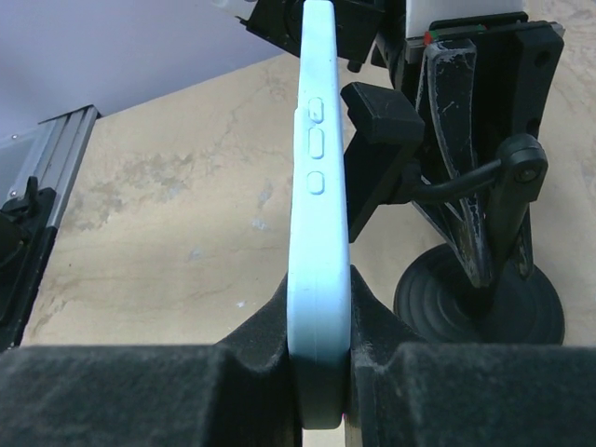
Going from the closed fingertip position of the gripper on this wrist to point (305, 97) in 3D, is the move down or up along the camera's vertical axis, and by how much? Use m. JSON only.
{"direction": "up", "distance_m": 0.052}

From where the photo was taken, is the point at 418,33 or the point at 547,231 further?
the point at 547,231

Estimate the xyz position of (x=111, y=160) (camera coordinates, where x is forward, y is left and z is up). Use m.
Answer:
(0.565, 0.251, 0.085)

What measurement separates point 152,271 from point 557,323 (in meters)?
0.352

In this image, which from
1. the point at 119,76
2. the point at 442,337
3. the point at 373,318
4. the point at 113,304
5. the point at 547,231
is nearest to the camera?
the point at 373,318

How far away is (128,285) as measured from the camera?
0.407m

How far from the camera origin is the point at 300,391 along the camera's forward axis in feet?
0.272

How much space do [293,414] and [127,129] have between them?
0.603 meters

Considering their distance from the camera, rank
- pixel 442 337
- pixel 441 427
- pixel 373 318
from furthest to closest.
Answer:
pixel 442 337 → pixel 373 318 → pixel 441 427

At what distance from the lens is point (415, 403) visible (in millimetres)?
35

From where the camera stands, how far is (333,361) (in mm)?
77

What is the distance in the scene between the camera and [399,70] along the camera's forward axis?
21.5cm

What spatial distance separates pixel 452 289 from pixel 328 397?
0.725 ft

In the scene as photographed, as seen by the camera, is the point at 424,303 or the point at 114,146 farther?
the point at 114,146

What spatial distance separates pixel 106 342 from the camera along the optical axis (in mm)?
372

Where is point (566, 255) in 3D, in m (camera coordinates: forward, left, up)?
(0.287, -0.202, -0.024)

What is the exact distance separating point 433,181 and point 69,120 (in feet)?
2.105

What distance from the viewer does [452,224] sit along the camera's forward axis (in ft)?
0.748

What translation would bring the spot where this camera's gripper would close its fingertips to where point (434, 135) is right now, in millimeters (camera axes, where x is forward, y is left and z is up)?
(63, -63, 65)

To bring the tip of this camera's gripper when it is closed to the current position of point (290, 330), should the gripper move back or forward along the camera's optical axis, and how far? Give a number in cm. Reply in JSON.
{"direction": "back", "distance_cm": 7.0}

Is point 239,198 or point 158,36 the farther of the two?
point 158,36

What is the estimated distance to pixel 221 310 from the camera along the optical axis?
354mm

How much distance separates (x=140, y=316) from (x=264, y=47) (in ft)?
1.443

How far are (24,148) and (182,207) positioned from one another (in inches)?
14.53

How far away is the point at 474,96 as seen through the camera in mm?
197

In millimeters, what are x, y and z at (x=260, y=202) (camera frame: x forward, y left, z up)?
(425, 38, 22)

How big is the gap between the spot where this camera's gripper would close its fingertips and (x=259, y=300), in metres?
0.209
